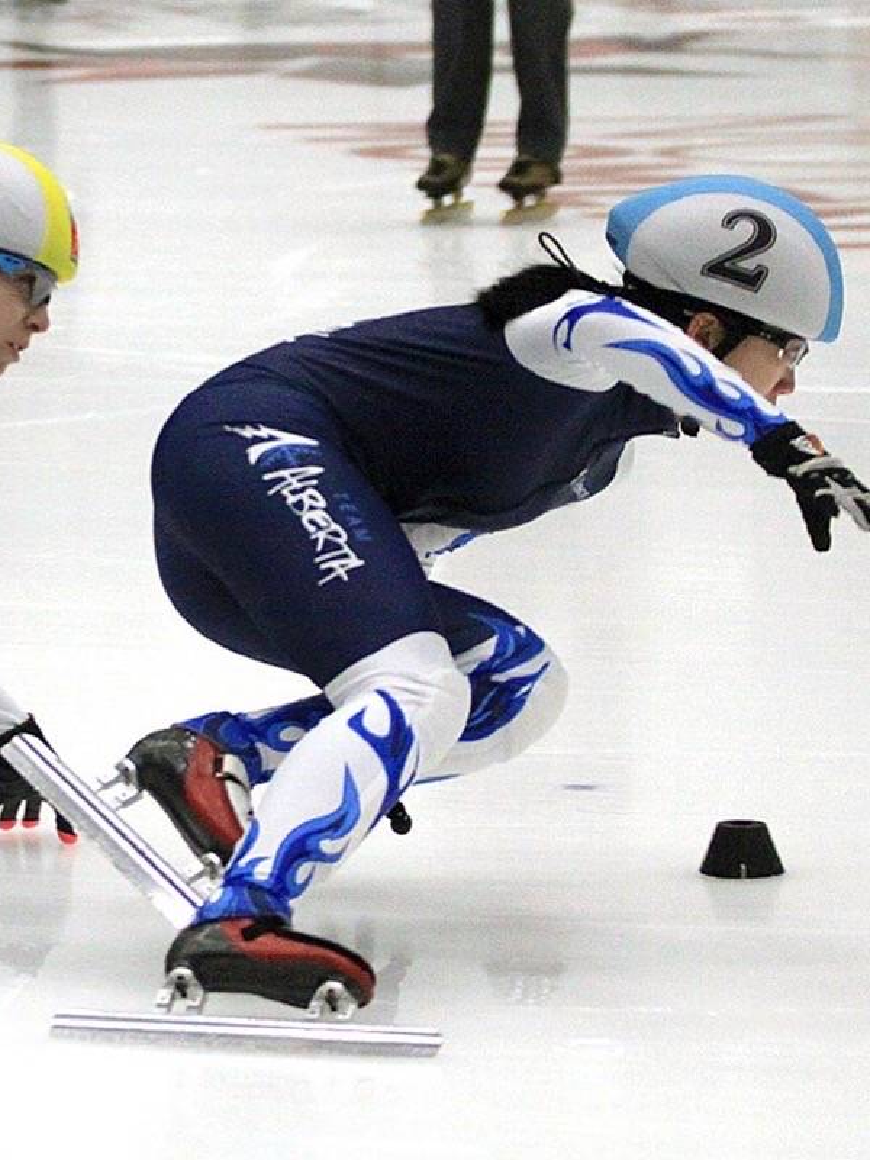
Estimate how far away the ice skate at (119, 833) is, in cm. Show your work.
Edge pixels: (16, 735), (196, 912)
Actual span ≈ 29.6 cm
Span in the image = √((196 − 16)² + (912 − 735)²) = 252 px
Focal length ≈ 6170 px
Depth = focal length × actual span / span in the image = 6170 × 29.6 / 252 = 724.7 cm
